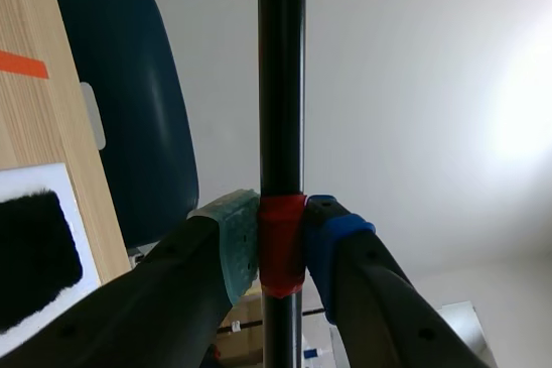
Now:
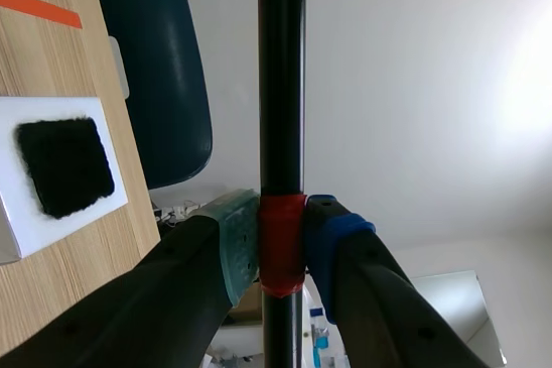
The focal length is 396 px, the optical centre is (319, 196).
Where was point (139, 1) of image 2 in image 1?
[116, 45]
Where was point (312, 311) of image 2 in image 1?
[306, 352]
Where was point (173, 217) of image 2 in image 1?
hidden
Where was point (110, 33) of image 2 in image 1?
[82, 79]
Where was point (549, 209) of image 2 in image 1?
[541, 234]
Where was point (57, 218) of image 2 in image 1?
[2, 332]
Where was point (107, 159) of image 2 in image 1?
[73, 239]
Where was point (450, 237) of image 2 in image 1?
[444, 267]
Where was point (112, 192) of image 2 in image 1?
[79, 278]
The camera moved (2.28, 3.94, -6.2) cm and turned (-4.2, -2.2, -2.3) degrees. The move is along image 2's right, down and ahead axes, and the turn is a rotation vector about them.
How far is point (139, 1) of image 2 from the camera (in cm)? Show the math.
Match in image 1: (116, 45)
Lens distortion: small
With the camera's turn undone = (116, 45) rotated by (4.2, 2.2, 2.3) degrees = (136, 6)
Disparity in y = 6 − 1 = 5 px, too small to triangulate
Depth ≈ 65.0 cm
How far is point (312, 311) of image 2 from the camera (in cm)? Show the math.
Match in image 1: (306, 352)
Lens distortion: small
With the camera's turn undone = (306, 352) rotated by (4.2, 2.2, 2.3) degrees = (316, 319)
Disparity in y = 319 − 311 = 8 px, too small to triangulate
Depth ≈ 258.5 cm
